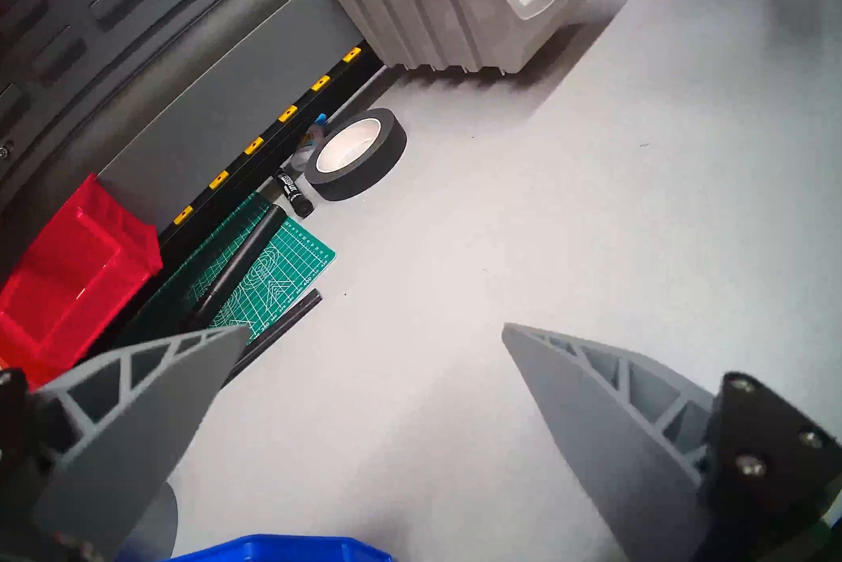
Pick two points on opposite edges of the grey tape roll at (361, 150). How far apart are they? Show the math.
Physical size ≈ 10.4 cm
Edges: (313, 187), (398, 121)
Apparent size = √((398 - 313)² + (187 - 121)²) = 108 px
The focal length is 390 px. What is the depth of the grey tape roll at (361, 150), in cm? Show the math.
Distance = focal length × physical size / apparent size = 390 × 10.4 / 108 = 37.6 cm
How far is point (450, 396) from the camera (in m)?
0.192
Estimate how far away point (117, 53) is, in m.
0.335
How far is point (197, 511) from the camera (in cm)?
22.5
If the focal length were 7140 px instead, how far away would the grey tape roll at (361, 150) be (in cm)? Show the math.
Distance = focal length × physical size / apparent size = 7140 × 10.4 / 108 = 687.6 cm
